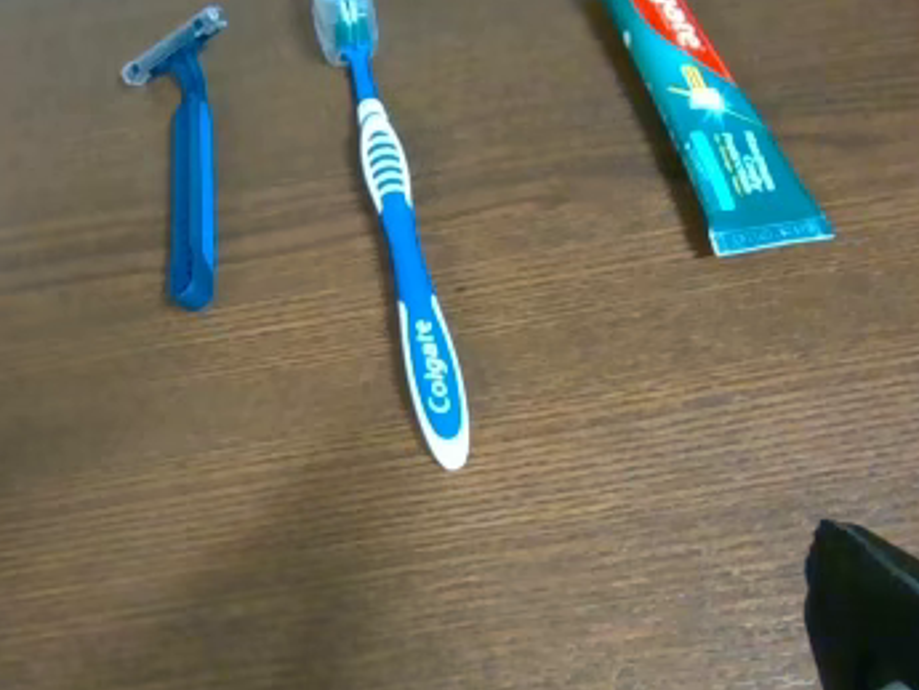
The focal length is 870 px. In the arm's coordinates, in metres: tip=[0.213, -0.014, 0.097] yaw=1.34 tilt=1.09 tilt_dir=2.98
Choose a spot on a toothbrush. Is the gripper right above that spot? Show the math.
Toothbrush: pixel (392, 209)
Going straight down, the gripper lands: below the image
Gap right in the image ≈ 0.000 m
Gap up in the image ≈ 0.142 m
Image right, in the arm's axes = (cos(yaw), sin(yaw)) = (cos(1.34), sin(1.34)) = (0.229, 0.973)
Image up, in the arm's axes = (-sin(yaw), cos(yaw)) = (-0.973, 0.229)
Move = gap right × image right + gap up × image up = 0.000 × (0.229, 0.973) + 0.142 × (-0.973, 0.229) = (-0.138, 0.033) m
Target = tip + move = (0.213, -0.014) + (-0.138, 0.033) = (0.075, 0.019) m
Length of the move = √((-0.138)² + 0.033²) = 0.142 m
Lined up (within 0.02 m)? 0.142 ≥ 0.02, so no
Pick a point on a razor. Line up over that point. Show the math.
Razor: pixel (193, 158)
Going straight down, the gripper lands: below the image
Gap right in the image ≈ -0.067 m
Gap up in the image ≈ 0.172 m
Image right, in the arm's axes = (cos(yaw), sin(yaw)) = (cos(1.34), sin(1.34)) = (0.229, 0.973)
Image up, in the arm's axes = (-sin(yaw), cos(yaw)) = (-0.973, 0.229)
Move = gap right × image right + gap up × image up = -0.067 × (0.229, 0.973) + 0.172 × (-0.973, 0.229) = (-0.183, -0.026) m
Target = tip + move = (0.213, -0.014) + (-0.183, -0.026) = (0.030, -0.040) m
Length of the move = √((-0.183)² + (-0.026)²) = 0.185 m
Lined up before the move (within 0.02 m)? 0.185 ≥ 0.02, so no
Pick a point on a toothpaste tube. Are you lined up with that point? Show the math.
Toothpaste tube: pixel (707, 89)
Going straight down, the gripper lands: below the image
Gap right in the image ≈ 0.097 m
Gap up in the image ≈ 0.173 m
Image right, in the arm's axes = (cos(yaw), sin(yaw)) = (cos(1.34), sin(1.34)) = (0.229, 0.973)
Image up, in the arm's axes = (-sin(yaw), cos(yaw)) = (-0.973, 0.229)
Move = gap right × image right + gap up × image up = 0.097 × (0.229, 0.973) + 0.173 × (-0.973, 0.229) = (-0.146, 0.134) m
Target = tip + move = (0.213, -0.014) + (-0.146, 0.134) = (0.067, 0.120) m
Length of the move = √((-0.146)² + 0.134²) = 0.198 m
Lined up (within 0.02 m)? 0.198 ≥ 0.02, so no
